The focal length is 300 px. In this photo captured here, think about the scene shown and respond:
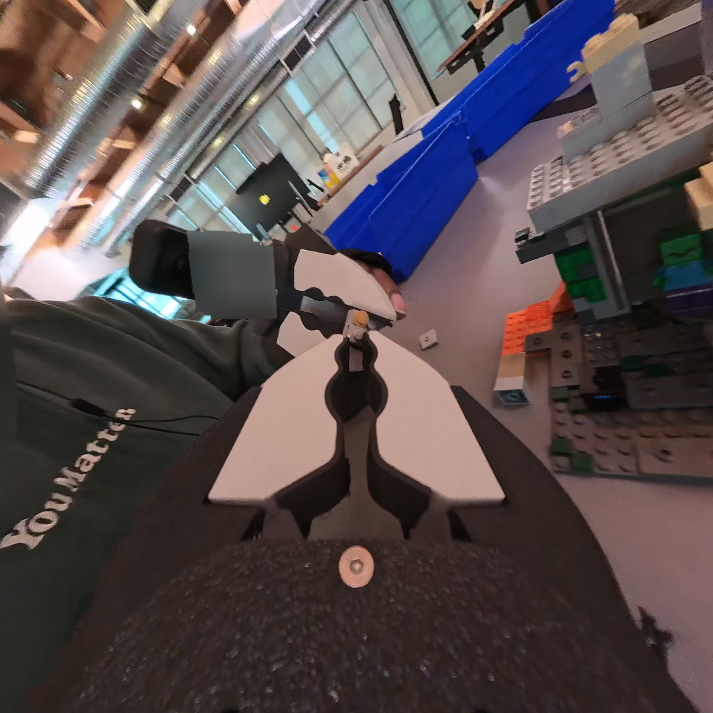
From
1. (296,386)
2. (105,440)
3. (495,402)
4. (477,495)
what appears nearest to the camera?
(477,495)

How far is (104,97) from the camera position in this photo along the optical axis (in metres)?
2.755

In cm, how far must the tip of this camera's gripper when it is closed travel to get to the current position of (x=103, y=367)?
29.1

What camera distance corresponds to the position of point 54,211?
328.4 centimetres

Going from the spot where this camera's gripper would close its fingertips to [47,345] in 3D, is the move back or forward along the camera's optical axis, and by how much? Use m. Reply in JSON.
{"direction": "forward", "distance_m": 0.130}

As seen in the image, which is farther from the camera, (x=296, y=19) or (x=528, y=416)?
(x=296, y=19)

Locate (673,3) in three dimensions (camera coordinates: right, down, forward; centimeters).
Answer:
(255.5, -283.9, 240.9)

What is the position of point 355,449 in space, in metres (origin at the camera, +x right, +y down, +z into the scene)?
(-0.001, 0.080, 0.257)

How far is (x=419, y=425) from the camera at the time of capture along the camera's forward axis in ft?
0.265

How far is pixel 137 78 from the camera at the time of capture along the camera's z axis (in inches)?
111.28

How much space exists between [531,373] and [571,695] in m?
0.184

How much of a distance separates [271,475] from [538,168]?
0.197 metres

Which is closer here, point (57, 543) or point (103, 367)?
point (57, 543)

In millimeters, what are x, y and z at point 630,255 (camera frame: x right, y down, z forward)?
(140, -52, 154)

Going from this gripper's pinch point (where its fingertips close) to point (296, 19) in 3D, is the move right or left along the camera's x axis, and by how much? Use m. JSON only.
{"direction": "left", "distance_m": 0.881}

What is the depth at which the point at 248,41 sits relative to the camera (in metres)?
4.196

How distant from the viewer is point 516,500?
0.064m

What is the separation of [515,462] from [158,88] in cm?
629.3

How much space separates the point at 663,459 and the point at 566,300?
0.367 ft

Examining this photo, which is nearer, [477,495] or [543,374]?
[477,495]

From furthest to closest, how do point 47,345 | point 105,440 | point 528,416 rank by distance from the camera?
point 47,345, point 105,440, point 528,416

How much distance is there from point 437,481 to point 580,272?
0.524 ft

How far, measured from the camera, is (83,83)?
264.8 centimetres

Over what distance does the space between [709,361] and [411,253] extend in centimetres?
34.0

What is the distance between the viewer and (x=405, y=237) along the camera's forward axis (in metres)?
0.417

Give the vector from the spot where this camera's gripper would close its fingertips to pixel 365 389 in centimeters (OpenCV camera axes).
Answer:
(0.9, 4.1, 14.4)

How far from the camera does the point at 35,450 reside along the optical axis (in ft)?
0.708
